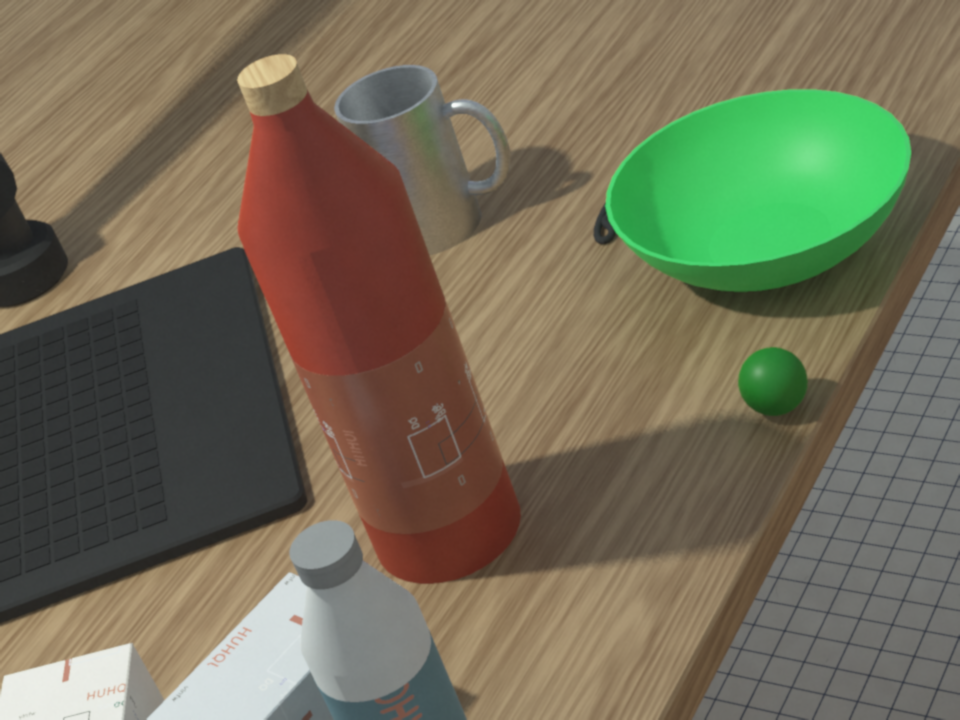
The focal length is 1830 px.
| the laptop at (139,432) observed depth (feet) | 4.0 |
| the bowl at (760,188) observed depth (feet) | 4.1 |
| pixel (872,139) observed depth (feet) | 3.9 |
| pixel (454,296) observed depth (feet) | 4.1 |
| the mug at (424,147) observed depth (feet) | 4.1 |
